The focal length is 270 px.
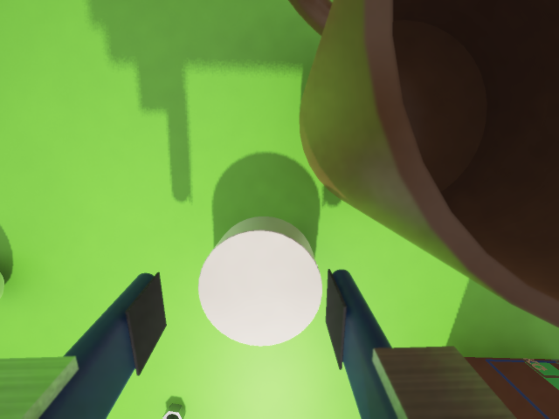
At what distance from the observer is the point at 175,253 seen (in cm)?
13.8

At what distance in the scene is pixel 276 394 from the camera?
0.498 feet

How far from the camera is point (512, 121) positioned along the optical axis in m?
0.109

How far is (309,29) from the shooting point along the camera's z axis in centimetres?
12.0

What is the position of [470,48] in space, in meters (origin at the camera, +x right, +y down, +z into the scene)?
(0.081, -0.068, 0.116)

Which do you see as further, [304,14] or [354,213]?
[354,213]

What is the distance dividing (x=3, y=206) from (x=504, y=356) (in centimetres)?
27.0

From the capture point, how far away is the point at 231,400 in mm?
153

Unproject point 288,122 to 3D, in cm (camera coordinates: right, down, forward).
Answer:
(0.4, -4.0, 12.7)

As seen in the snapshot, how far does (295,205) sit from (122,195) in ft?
0.277

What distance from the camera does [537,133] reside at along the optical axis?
97mm

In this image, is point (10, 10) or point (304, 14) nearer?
point (304, 14)

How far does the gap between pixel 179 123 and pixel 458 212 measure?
0.123 m

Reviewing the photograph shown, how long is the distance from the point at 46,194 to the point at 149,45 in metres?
0.087

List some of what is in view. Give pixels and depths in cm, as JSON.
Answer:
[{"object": "mug", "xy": [459, 127], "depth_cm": 12.3}, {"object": "cylinder", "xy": [261, 282], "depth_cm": 11.1}, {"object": "nut", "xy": [175, 410], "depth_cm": 14.9}]

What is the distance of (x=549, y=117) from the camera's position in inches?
3.68

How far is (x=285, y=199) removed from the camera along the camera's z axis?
133 mm

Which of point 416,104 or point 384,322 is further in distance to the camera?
point 384,322
